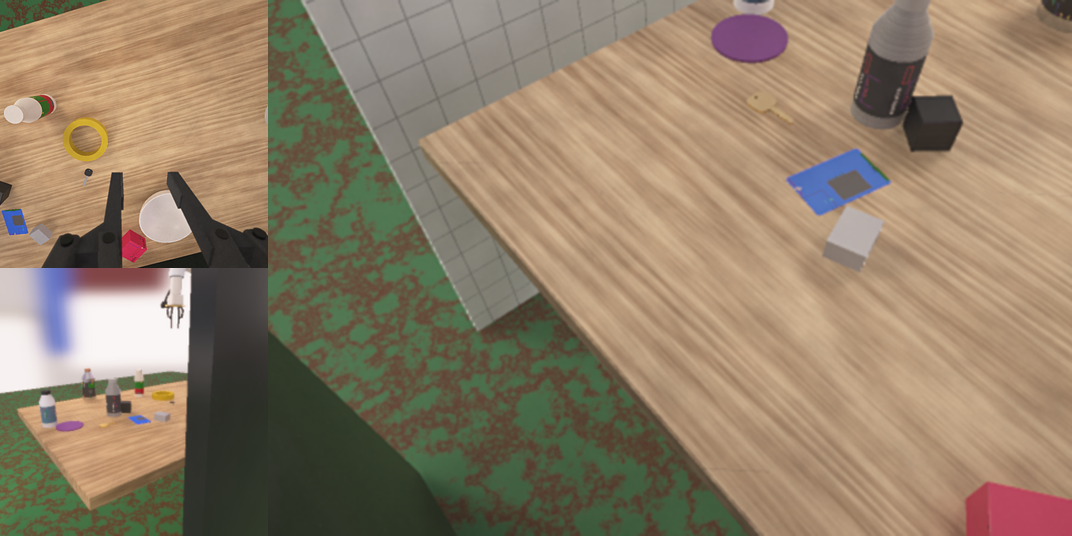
In terms of distance from the camera, does the key seen at (87,174) exceed the bottle seen at (30,109)? Yes or no?
Answer:
yes
Which sits further from the lens, the point at (33,13) or the bowl seen at (163,219)?
Answer:
the point at (33,13)
what depth is the box seen at (133,245) at
Round it. Don't use digits.
Answer:
fifty centimetres
Could you estimate how far the point at (132,128) is from the camera? Round it. Don't use digits.
Answer:
forty-four centimetres
Where along the depth axis is the point at (48,160), counting from the camera? Round it. Don't use digits.
Answer:
forty-five centimetres
Between the bottle seen at (30,109) and the box seen at (133,245), what's the distance? Round it. Don't use digits.
Answer:
forty-four centimetres
what's the real distance the key seen at (87,174) to the point at (215,103)
Round it. Don't use digits.
Answer:
thirty-seven centimetres
